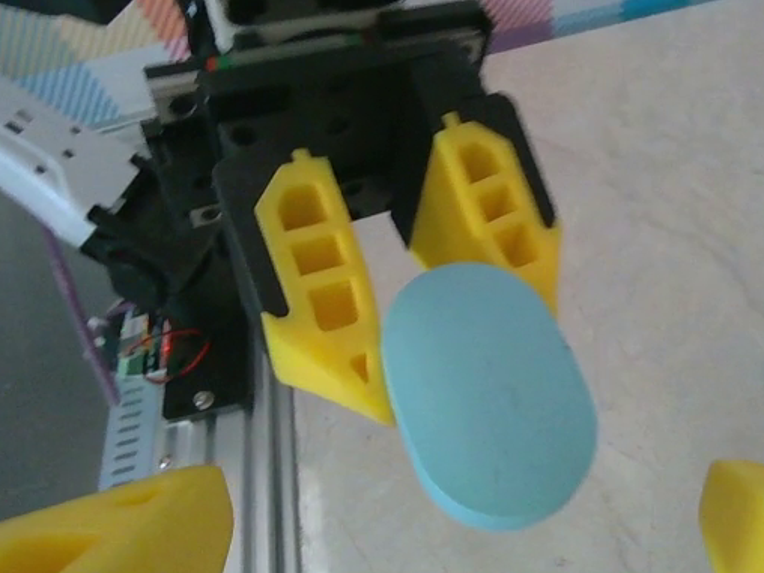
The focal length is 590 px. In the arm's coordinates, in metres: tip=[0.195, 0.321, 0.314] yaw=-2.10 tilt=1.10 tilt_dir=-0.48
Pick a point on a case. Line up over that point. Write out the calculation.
Case: pixel (488, 394)
Where the gripper would land: (475, 528)
Gap right in the image: about 0.003 m
Gap up in the image: about 0.025 m
Image right, in the arm's axes = (cos(yaw), sin(yaw)) = (cos(-2.10), sin(-2.10)) = (-0.505, -0.863)
Image up, in the arm's axes = (-sin(yaw), cos(yaw)) = (0.863, -0.505)
Move = gap right * image right + gap up * image up = 0.003 * (-0.505, -0.863) + 0.025 * (0.863, -0.505) = (0.020, -0.015) m
Goal = tip + move = (0.195, 0.321) + (0.020, -0.015) = (0.215, 0.306) m
Distance to move = sqrt(0.020^2 + (-0.015)^2) = 0.025 m
Lined up to begin with (within 0.02 m)? 0.025 >= 0.02, so no
